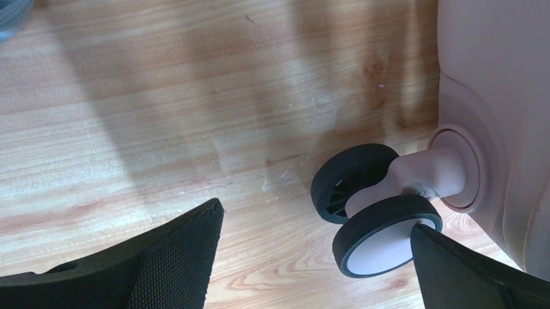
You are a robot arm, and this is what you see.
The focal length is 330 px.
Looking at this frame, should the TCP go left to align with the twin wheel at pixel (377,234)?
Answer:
no
